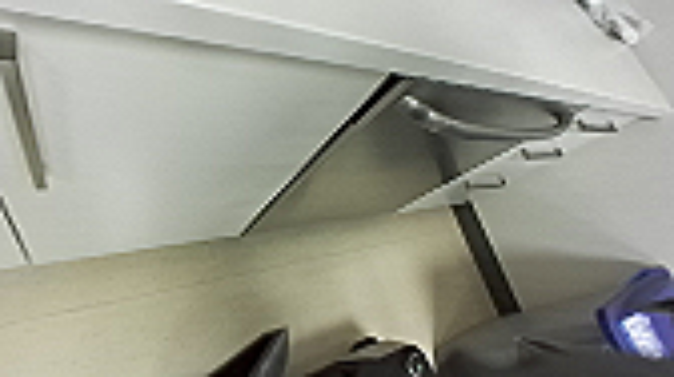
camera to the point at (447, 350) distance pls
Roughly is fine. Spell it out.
one hundred twenty-nine centimetres

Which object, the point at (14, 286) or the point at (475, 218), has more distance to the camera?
the point at (475, 218)

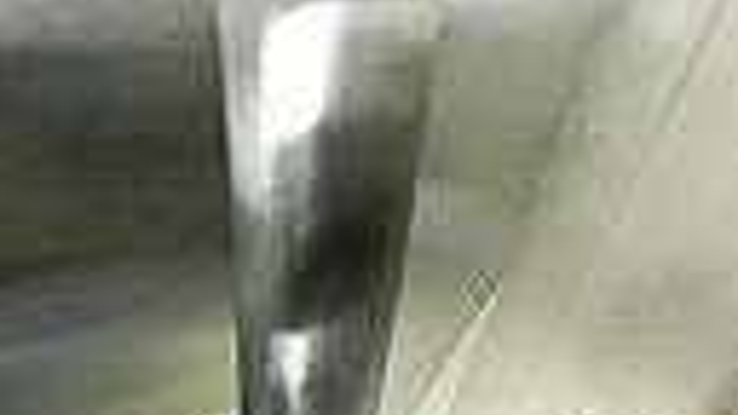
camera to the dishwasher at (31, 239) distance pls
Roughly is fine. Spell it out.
twelve centimetres

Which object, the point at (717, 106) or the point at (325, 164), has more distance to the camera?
the point at (717, 106)

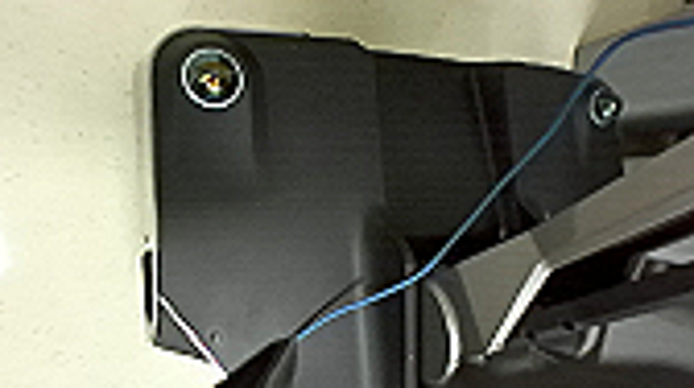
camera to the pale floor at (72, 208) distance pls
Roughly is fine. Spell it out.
fifty-five centimetres

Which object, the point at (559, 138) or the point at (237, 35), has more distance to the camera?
the point at (559, 138)

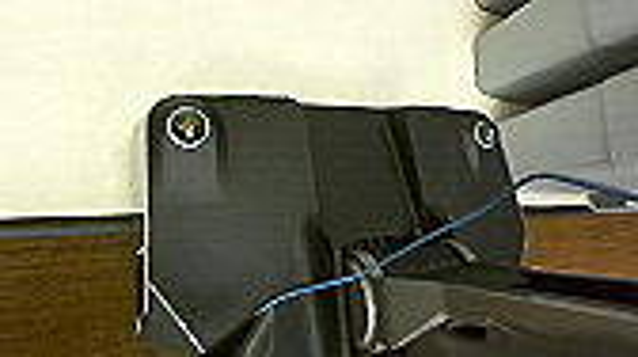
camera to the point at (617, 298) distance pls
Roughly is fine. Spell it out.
twenty-five centimetres

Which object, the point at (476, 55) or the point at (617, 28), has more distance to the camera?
the point at (476, 55)

